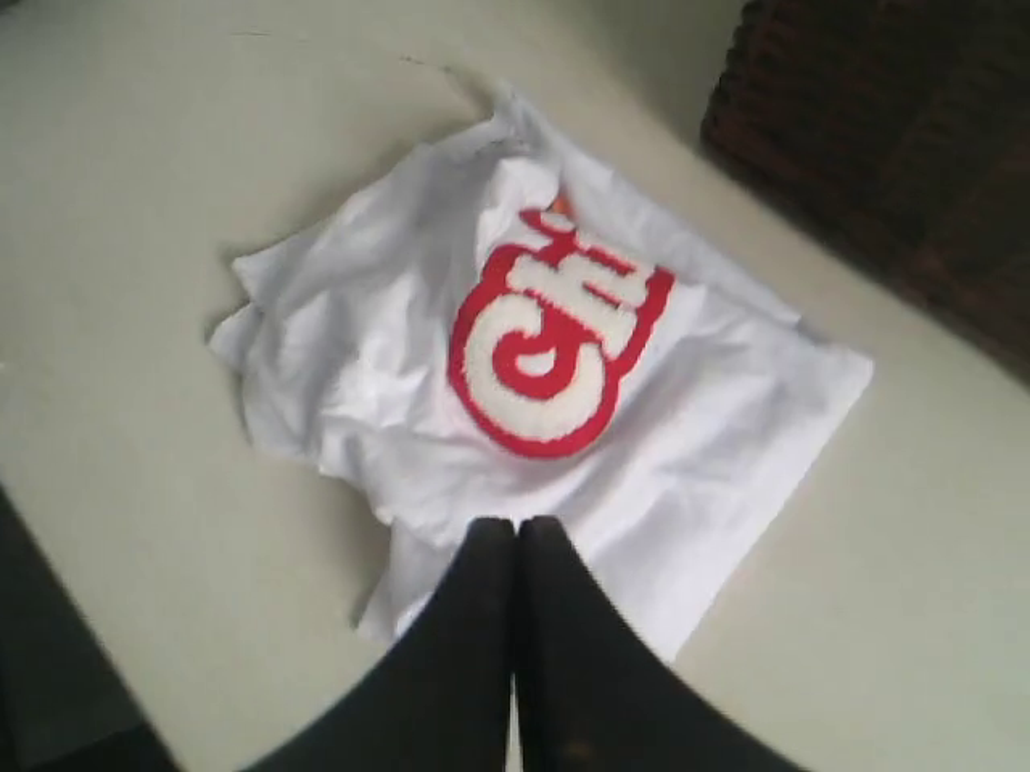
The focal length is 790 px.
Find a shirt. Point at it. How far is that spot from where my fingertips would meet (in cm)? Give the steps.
Where the fingertips would meet: pixel (509, 565), depth ≈ 12.0 cm
Shirt: pixel (372, 370), depth ≈ 36.7 cm
Forward = object depth − fingertip depth = 36.7 − 12.0 = 24.7 cm
Right of the fingertips ≈ -6.4 cm
Down from the fingertips ≈ -2.5 cm
Distance = √(forward² + right² + down²) = √(24.7² + (-6.4)² + (-2.5)²) = 25.6 cm
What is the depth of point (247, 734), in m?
0.343
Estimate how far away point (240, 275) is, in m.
0.445
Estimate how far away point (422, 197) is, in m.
0.453
